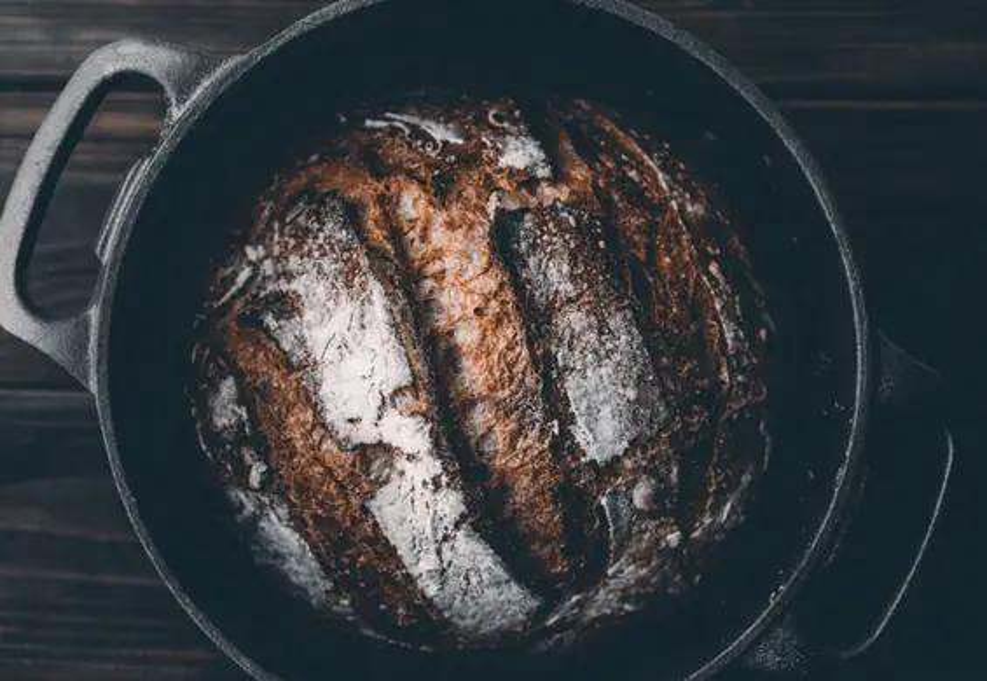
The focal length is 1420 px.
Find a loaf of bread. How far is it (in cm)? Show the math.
Pixel: (484, 374)
Opposite edges: (196, 358), (762, 385)
Span in the image = sqrt((762 - 196)**2 + (385 - 358)**2) = 567 px
True span ~ 17.5 cm
Distance = focal length * true span / span in the image = 1420 * 17.5 / 567 = 43.8 cm
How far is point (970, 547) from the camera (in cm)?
52.5
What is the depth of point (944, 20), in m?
0.53
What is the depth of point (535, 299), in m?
0.43
